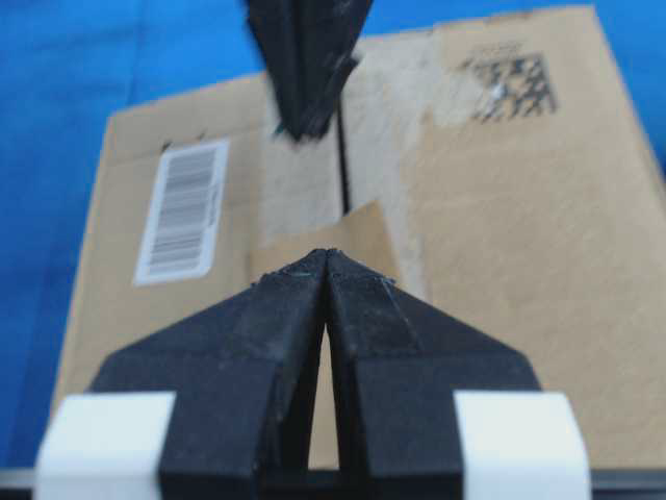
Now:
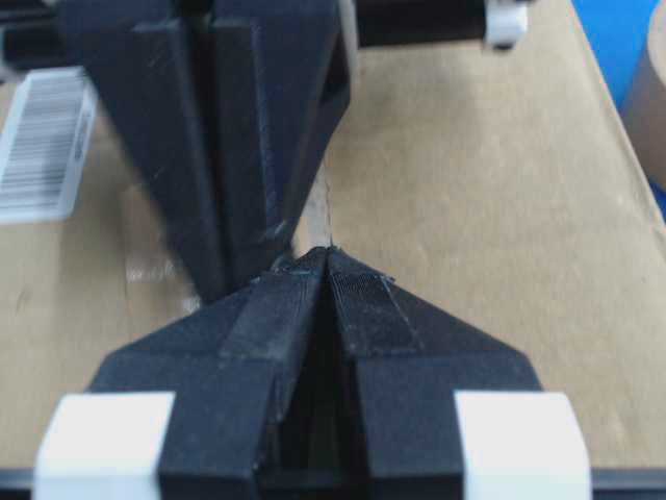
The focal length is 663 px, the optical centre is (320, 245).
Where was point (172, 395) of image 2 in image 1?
on the gripper
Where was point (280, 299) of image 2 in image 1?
on the gripper
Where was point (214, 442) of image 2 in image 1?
on the gripper
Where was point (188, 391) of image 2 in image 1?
on the gripper
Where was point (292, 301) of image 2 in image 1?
on the gripper
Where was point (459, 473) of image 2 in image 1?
on the gripper
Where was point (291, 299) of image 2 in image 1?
on the gripper
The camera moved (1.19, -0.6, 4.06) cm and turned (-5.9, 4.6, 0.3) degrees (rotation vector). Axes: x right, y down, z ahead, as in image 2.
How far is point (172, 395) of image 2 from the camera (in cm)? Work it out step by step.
Match in image 1: it moves with the camera, so can't triangulate
Estimated depth: about 6.9 cm
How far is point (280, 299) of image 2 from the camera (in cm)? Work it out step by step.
Match in image 1: it moves with the camera, so can't triangulate
Estimated depth: about 10.4 cm
